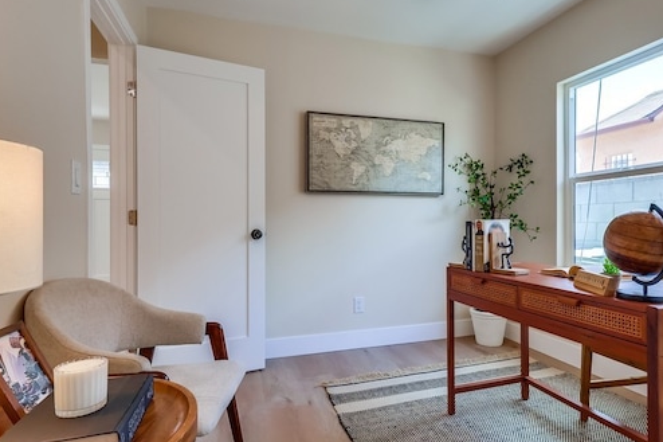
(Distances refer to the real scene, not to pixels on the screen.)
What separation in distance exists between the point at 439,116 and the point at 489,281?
2.01 metres

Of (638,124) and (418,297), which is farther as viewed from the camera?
(418,297)

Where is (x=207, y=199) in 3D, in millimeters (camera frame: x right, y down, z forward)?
(-787, -135, 2623)

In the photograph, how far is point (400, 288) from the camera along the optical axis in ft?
10.5

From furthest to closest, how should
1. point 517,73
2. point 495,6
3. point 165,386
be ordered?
1. point 517,73
2. point 495,6
3. point 165,386

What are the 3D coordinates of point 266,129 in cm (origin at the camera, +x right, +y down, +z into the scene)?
(-46, -67, 295)

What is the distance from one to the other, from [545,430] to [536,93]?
240cm

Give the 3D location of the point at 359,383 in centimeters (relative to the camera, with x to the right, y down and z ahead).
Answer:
(18, 101, 240)

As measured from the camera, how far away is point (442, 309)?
3265 millimetres

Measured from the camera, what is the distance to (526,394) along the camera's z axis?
81.1 inches

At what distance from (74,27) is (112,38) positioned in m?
0.93

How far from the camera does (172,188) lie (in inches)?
101

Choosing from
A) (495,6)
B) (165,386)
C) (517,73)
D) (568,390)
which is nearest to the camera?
(165,386)

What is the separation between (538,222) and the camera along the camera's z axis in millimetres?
2916

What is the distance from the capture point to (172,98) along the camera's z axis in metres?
2.56

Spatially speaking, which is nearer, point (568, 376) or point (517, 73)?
point (568, 376)

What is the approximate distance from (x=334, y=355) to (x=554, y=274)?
183 centimetres

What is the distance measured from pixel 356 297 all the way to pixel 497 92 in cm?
219

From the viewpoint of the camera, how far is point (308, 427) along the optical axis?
1.93 metres

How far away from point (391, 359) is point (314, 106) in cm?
197

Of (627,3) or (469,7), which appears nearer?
(627,3)

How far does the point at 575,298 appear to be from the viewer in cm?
120

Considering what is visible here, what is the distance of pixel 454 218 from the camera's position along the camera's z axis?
331cm
